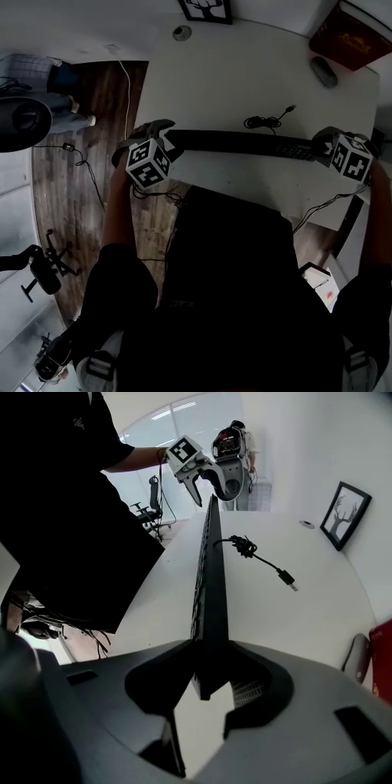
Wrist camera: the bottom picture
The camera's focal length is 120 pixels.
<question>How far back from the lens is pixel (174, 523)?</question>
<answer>2477 millimeters</answer>
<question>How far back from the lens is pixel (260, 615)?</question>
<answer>176 millimeters</answer>
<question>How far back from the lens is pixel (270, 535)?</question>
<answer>298 millimeters</answer>
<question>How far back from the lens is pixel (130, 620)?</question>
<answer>241 millimeters</answer>
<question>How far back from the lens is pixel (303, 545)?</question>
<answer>243 millimeters</answer>
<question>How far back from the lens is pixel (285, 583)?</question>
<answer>195 millimeters</answer>
